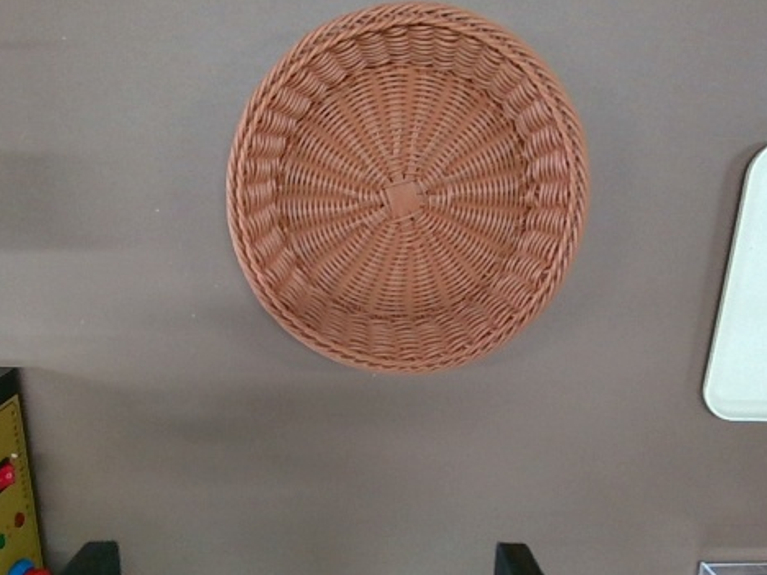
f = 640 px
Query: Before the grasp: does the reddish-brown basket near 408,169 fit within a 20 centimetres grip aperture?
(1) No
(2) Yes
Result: 1
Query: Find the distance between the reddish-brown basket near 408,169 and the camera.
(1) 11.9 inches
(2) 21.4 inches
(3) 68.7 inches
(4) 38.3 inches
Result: 2
